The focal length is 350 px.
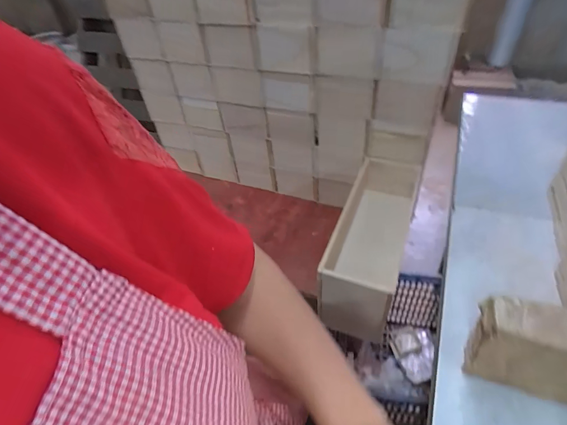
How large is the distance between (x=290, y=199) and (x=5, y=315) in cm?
86.9

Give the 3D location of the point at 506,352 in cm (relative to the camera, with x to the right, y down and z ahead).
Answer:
(21.4, 13.4, 33.1)

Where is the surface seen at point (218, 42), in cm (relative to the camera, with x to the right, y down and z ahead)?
(-13.9, -36.5, 74.2)

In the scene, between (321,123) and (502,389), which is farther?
(321,123)

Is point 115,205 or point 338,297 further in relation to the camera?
point 338,297

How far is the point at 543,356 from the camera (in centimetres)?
31.3

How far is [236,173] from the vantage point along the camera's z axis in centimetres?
103.3

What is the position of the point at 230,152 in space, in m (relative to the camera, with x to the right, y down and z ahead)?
(-0.151, -0.170, 0.983)

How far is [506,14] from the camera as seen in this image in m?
2.044

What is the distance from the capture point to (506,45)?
7.413 feet

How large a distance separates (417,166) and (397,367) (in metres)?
0.624

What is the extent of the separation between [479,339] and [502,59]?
265.5 cm

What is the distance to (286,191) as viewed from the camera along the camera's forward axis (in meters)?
0.989

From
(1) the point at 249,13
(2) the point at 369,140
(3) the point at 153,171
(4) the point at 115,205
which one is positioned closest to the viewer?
(4) the point at 115,205

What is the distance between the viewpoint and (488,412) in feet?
1.189

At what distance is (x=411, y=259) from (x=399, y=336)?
39.7cm

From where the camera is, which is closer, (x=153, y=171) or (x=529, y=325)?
(x=153, y=171)

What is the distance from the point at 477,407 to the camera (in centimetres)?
36.8

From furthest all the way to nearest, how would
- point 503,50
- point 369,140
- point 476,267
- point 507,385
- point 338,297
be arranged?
point 503,50 → point 369,140 → point 338,297 → point 476,267 → point 507,385

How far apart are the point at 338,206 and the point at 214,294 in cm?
69.3

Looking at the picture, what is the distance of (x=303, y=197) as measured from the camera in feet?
3.208

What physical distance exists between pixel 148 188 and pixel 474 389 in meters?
0.394

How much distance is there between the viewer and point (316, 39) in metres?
0.661
